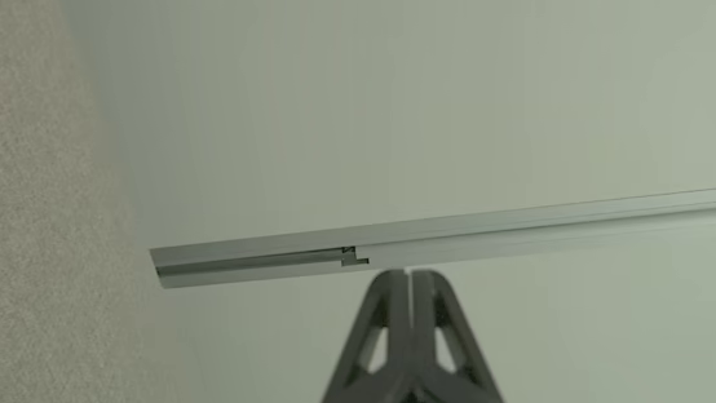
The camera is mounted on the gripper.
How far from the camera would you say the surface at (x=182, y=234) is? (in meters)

0.773 m

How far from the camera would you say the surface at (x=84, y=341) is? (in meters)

0.310 m

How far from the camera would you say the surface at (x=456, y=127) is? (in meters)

0.727 m

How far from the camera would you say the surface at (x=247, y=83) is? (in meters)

0.691 m

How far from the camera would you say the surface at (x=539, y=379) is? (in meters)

0.900 m

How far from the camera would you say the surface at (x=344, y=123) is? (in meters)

0.717 m

